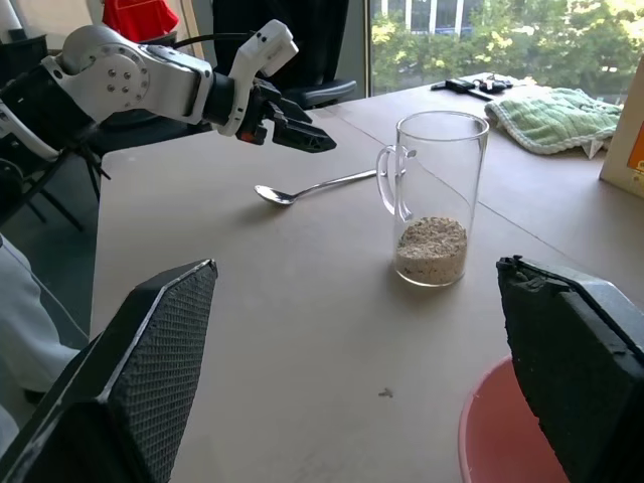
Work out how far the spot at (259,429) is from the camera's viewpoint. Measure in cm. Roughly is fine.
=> 24 cm
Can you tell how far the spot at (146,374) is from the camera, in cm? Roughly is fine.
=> 6 cm
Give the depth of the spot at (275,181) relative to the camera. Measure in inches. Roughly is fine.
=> 19 in
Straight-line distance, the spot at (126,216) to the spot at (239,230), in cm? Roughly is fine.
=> 14 cm
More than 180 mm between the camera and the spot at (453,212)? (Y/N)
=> Y
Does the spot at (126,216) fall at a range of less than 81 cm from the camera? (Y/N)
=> Y
